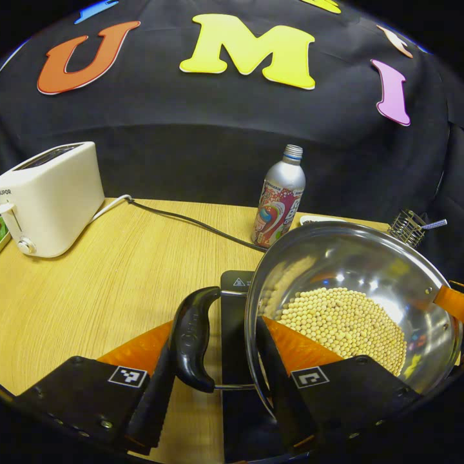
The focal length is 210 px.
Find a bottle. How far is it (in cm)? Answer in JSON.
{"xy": [279, 196], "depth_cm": 27.3}
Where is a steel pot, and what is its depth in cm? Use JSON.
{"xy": [350, 264], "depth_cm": 23.6}
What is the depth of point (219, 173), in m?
0.502
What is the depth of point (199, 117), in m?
0.408
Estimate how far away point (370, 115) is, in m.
0.385
